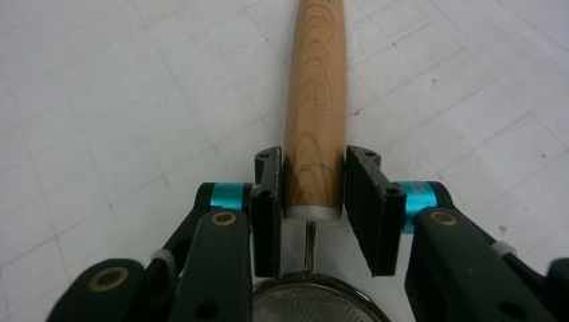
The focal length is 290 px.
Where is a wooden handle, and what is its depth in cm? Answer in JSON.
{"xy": [314, 136], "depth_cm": 8.9}
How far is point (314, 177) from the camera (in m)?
0.09
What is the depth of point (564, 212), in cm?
10.3
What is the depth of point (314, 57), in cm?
10.2
